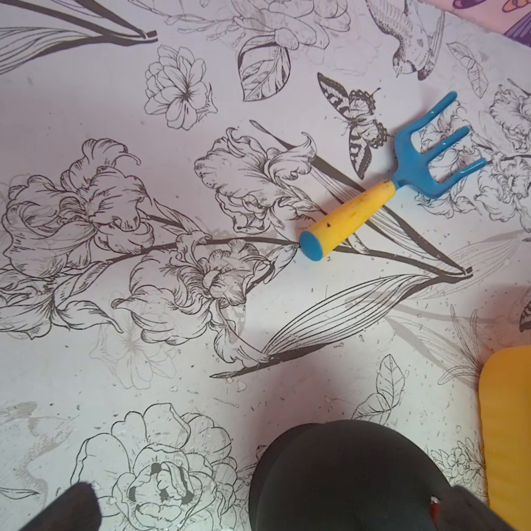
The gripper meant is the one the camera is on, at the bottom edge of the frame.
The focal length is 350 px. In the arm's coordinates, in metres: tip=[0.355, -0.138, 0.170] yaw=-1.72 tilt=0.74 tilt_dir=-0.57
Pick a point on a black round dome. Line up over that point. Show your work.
Black round dome: at (344, 487)
Where the gripper would land: (190, 430)
Error right in the image ≈ 0.061 m
Error up in the image ≈ -0.017 m
Image right, in the arm's axes = (cos(yaw), sin(yaw)) = (cos(-1.72), sin(-1.72)) = (-0.149, -0.989)
Image up, in the arm's axes = (-sin(yaw), cos(yaw)) = (0.989, -0.149)
Move = error right · image right + error up · image up = 0.061 · (-0.149, -0.989) + (-0.017) · (0.989, -0.149) = (-0.026, -0.058) m
Target = tip + move = (0.355, -0.138) + (-0.026, -0.058) = (0.329, -0.196) m
Length of the move = √((-0.026)² + (-0.058)²) = 0.064 m
Lined up before the move (within 0.02 m)? 0.064 ≥ 0.02, so no
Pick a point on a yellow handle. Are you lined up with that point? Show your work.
Yellow handle: at (334, 229)
Where the gripper would land: (190, 430)
Error right in the image ≈ 0.102 m
Error up in the image ≈ 0.141 m
Image right, in the arm's axes = (cos(yaw), sin(yaw)) = (cos(-1.72), sin(-1.72)) = (-0.149, -0.989)
Image up, in the arm's axes = (-sin(yaw), cos(yaw)) = (0.989, -0.149)
Move = error right · image right + error up · image up = 0.102 · (-0.149, -0.989) + 0.141 · (0.989, -0.149) = (0.124, -0.122) m
Target = tip + move = (0.355, -0.138) + (0.124, -0.122) = (0.479, -0.260) m
Length of the move = √(0.124² + (-0.122)²) = 0.174 m
Lined up (within 0.02 m)? 0.174 ≥ 0.02, so no
